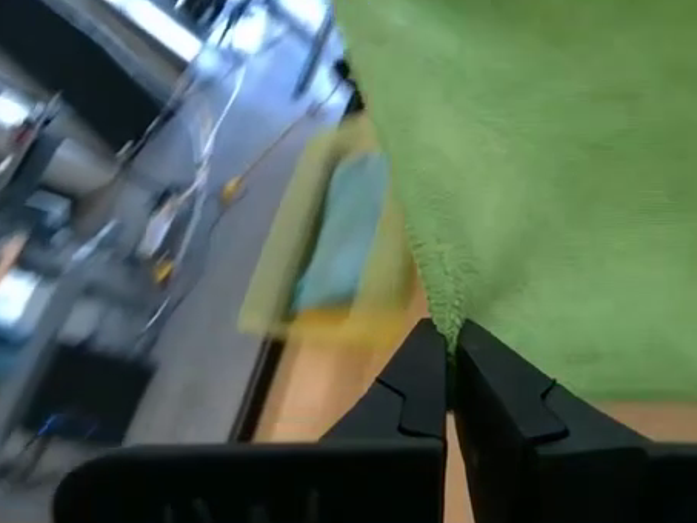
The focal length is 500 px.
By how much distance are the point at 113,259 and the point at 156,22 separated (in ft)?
7.016

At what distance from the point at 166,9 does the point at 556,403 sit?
5.011 m

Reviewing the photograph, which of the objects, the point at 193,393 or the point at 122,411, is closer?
the point at 193,393

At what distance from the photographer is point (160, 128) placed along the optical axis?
481.5 cm

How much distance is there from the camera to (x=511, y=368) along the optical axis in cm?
7.6

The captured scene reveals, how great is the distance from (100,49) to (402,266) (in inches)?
175.39

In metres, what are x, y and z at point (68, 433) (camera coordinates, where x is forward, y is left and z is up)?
(2.700, 1.435, -0.886)

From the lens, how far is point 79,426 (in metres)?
2.727

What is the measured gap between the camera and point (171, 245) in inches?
137.04

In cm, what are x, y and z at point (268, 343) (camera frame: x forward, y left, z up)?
(60.5, 9.3, -9.8)

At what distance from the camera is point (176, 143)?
4.342m

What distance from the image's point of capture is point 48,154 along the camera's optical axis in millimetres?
3327

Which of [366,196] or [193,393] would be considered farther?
[193,393]

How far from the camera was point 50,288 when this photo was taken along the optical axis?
303.4cm

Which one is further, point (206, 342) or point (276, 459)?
point (206, 342)

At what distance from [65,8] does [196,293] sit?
2656 millimetres

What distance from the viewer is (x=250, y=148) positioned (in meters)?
3.365
